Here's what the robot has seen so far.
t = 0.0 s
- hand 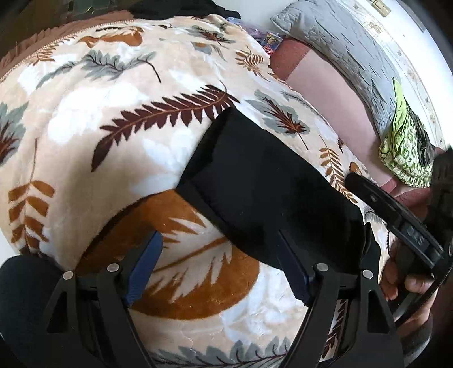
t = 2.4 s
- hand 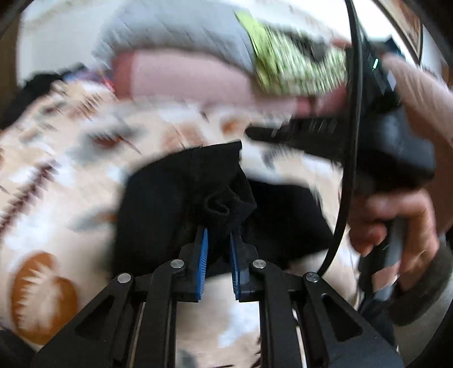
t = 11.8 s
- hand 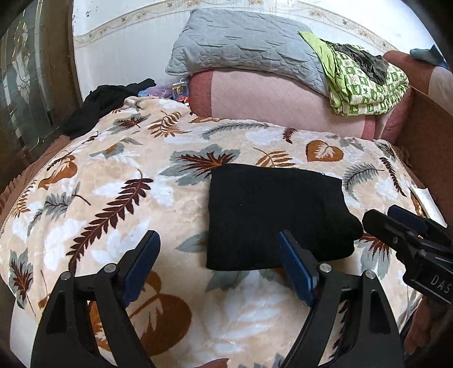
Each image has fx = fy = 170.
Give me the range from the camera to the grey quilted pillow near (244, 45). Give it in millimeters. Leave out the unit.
431

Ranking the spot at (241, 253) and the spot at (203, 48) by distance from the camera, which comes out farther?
spot at (203, 48)

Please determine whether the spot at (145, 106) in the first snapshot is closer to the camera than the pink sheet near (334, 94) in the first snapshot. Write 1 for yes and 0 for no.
1

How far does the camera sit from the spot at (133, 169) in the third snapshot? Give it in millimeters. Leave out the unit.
325

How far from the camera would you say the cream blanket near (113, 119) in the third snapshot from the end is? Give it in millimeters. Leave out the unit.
128

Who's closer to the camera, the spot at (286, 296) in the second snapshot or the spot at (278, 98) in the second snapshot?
spot at (286, 296) in the second snapshot

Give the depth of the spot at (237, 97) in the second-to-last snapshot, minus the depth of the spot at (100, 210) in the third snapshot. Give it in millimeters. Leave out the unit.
317

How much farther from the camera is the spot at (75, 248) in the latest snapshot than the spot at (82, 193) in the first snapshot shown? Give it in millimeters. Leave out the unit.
71

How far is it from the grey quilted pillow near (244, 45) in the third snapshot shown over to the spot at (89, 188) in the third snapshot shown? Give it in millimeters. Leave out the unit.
588

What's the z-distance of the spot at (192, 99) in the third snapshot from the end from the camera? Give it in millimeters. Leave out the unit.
202

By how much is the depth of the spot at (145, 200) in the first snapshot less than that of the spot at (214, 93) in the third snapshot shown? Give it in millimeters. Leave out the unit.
420

